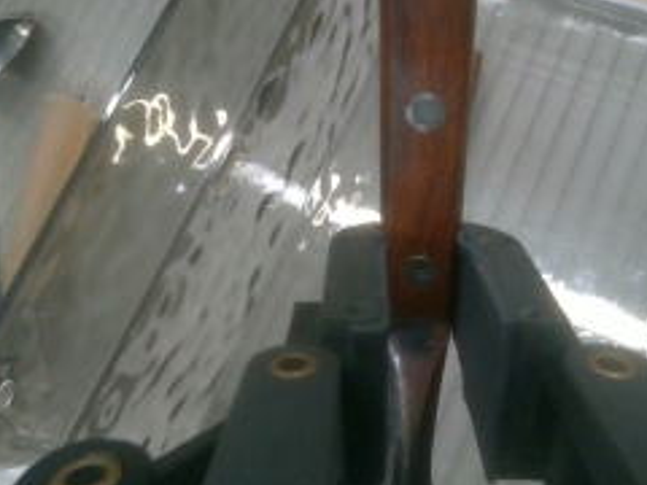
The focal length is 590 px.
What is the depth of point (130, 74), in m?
0.169
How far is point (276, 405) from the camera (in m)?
0.062
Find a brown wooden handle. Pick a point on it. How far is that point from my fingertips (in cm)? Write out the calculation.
Where the fingertips would meet: at (415, 266), depth ≈ 11.2 cm
Brown wooden handle: at (435, 157), depth ≈ 8.0 cm
Ahead = object depth - fingertip depth = 8.0 - 11.2 = -3.2 cm
Right of the fingertips ≈ 0.0 cm
Down from the fingertips ≈ -1.7 cm
Straight-line distance = √(ahead² + right² + down²) = √((-3.2)² + 0.0² + (-1.7)²) = 3.6 cm
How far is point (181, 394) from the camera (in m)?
0.219
